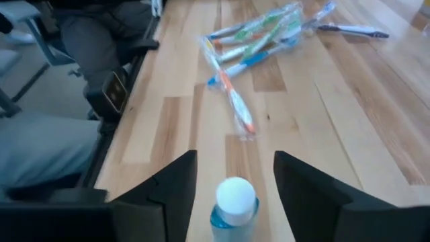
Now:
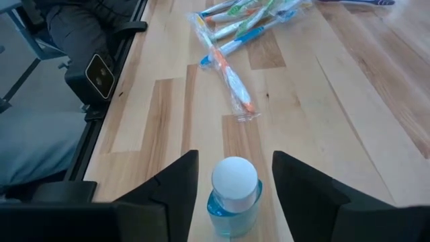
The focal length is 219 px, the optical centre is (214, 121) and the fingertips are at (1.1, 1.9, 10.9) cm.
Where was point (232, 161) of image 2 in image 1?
[233, 180]
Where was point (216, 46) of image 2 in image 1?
[223, 68]
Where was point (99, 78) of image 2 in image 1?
[113, 94]
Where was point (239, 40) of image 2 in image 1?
[244, 64]
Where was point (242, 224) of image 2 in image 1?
[240, 236]
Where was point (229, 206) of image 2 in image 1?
[229, 219]
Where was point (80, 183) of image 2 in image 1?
[91, 191]
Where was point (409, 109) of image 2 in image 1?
[397, 137]
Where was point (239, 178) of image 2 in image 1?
[239, 194]
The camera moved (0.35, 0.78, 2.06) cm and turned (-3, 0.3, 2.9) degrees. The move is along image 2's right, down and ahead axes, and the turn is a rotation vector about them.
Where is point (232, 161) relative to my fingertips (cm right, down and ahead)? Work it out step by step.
Match in image 1: (233, 180)
Lens distortion: small
With the camera's turn undone = (233, 180) rotated by (3, -0.3, -2.9) degrees = (234, 167)
Shift in y = 167 - 161 = 6 px, too small to triangulate
Depth ≈ 11.1 cm
Right of the camera = (x - centre x) · depth / focal length = (232 - 214) · 11.1 / 219 = 0.9 cm
Down from the camera = (y - centre y) · depth / focal length = (161 - 121) · 11.1 / 219 = 2.0 cm
Offset = (right, down, depth) - fingertips = (0.9, 2.0, 11.1) - (1.1, 1.9, 10.9) = (-0.2, 0.1, 0.2) cm
Between the fingers? yes
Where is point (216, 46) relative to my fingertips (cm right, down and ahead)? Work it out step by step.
Match in image 1: (223, 68)
Lens distortion: small
With the camera's turn undone = (223, 68) rotated by (3, -0.3, -2.9) degrees = (219, 55)
Shift in y = 55 - 46 = 9 px, too small to triangulate
Depth ≈ 30.8 cm
Right of the camera = (x - centre x) · depth / focal length = (216 - 214) · 30.8 / 219 = 0.3 cm
Down from the camera = (y - centre y) · depth / focal length = (46 - 121) · 30.8 / 219 = -10.5 cm
Offset = (right, down, depth) - fingertips = (0.3, -10.5, 30.8) - (1.1, 1.9, 10.9) = (-0.8, -12.4, 19.9) cm
Between the fingers? no
